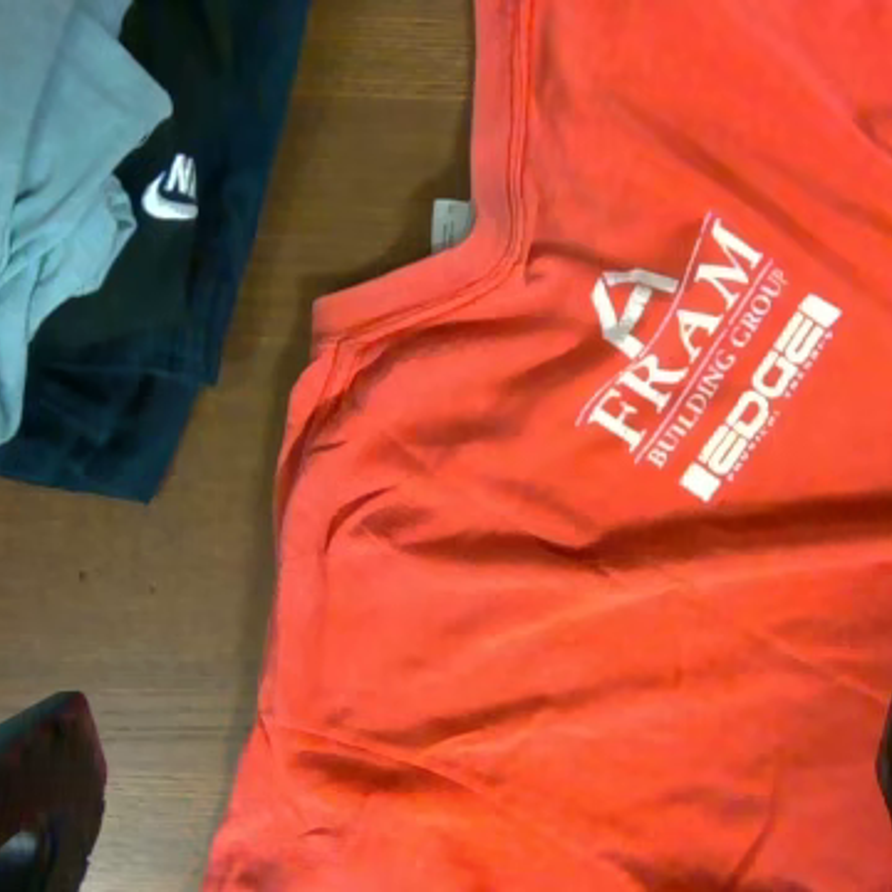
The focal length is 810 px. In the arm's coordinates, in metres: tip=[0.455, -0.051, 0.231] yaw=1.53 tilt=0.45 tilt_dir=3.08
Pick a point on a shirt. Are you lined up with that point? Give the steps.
Shirt: at (801, 432)
Where the gripper would land: (488, 528)
Offset right in the image ≈ 0.129 m
Offset up in the image ≈ 0.040 m
Image right, in the arm's axes = (cos(yaw), sin(yaw)) = (cos(1.53), sin(1.53)) = (0.041, 0.999)
Image up, in the arm's axes = (-sin(yaw), cos(yaw)) = (-0.999, 0.041)
Move = offset right × image right + offset up × image up = 0.129 × (0.041, 0.999) + 0.040 × (-0.999, 0.041) = (-0.035, 0.131) m
New position = tip + move = (0.455, -0.051) + (-0.035, 0.131) = (0.420, 0.080) m
Distance to move = √((-0.035)² + 0.131²) = 0.136 m
Lined up (within 0.02 m)? 0.136 ≥ 0.02, so no
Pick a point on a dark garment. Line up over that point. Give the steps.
Dark garment: at (125, 362)
Where the gripper would land: (488, 528)
Offset right in the image ≈ -0.136 m
Offset up in the image ≈ 0.064 m
Image right, in the arm's axes = (cos(yaw), sin(yaw)) = (cos(1.53), sin(1.53)) = (0.041, 0.999)
Image up, in the arm's axes = (-sin(yaw), cos(yaw)) = (-0.999, 0.041)
Move = offset right × image right + offset up × image up = -0.136 × (0.041, 0.999) + 0.064 × (-0.999, 0.041) = (-0.070, -0.133) m
New position = tip + move = (0.455, -0.051) + (-0.070, -0.133) = (0.385, -0.184) m
Distance to move = √((-0.070)² + (-0.133)²) = 0.150 m
Lined up before moving (within 0.02 m)? 0.150 ≥ 0.02, so no
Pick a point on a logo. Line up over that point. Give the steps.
Logo: at (174, 184)
Where the gripper would land: (488, 528)
Offset right in the image ≈ -0.112 m
Offset up in the image ≈ 0.126 m
Image right, in the arm's axes = (cos(yaw), sin(yaw)) = (cos(1.53), sin(1.53)) = (0.041, 0.999)
Image up, in the arm's axes = (-sin(yaw), cos(yaw)) = (-0.999, 0.041)
Move = offset right × image right + offset up × image up = -0.112 × (0.041, 0.999) + 0.126 × (-0.999, 0.041) = (-0.130, -0.107) m
New position = tip + move = (0.455, -0.051) + (-0.130, -0.107) = (0.325, -0.158) m
Distance to move = √((-0.130)² + (-0.107)²) = 0.168 m
Lined up before moving (within 0.02 m)? 0.168 ≥ 0.02, so no
